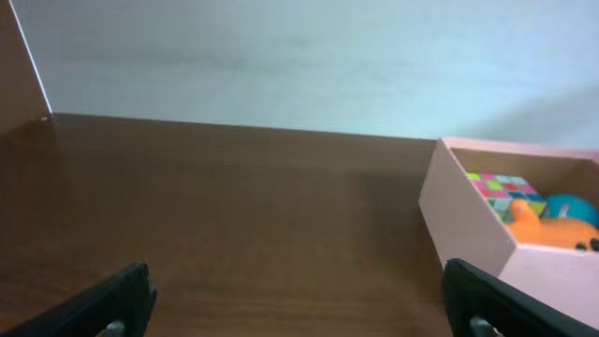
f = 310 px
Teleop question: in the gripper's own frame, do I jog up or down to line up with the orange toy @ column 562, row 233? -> Down.
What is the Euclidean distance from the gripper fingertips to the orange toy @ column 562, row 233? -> 31.8 centimeters.
